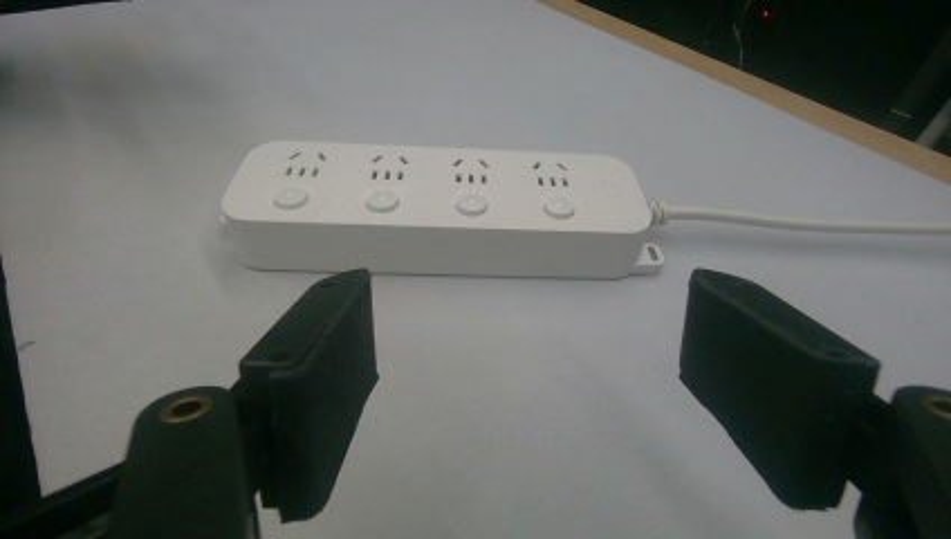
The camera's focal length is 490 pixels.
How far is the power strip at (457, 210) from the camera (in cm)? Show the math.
Physical span ≈ 19.9 cm
Opposite edges: (223, 203), (649, 216)
Span in the image = √((649 - 223)² + (216 - 203)²) = 426 px
Distance = focal length × physical span / span in the image = 490 × 19.9 / 426 = 22.9 cm
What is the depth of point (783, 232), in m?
0.28
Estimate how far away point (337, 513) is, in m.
0.16
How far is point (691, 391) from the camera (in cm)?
9.5
